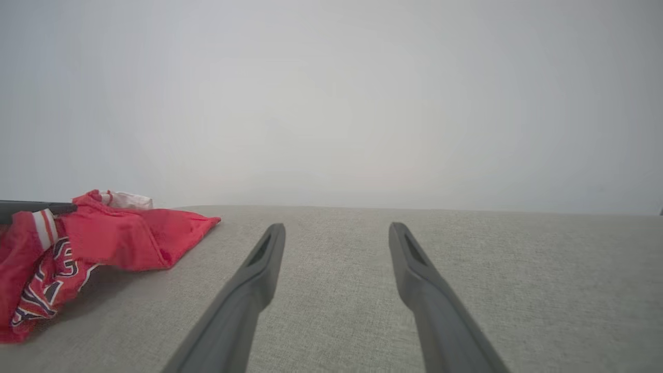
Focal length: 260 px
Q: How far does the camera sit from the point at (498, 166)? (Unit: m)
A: 0.407
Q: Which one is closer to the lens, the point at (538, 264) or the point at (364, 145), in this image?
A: point at (538, 264)
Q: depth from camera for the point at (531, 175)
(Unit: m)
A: 0.396
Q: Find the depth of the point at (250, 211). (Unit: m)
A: 0.452
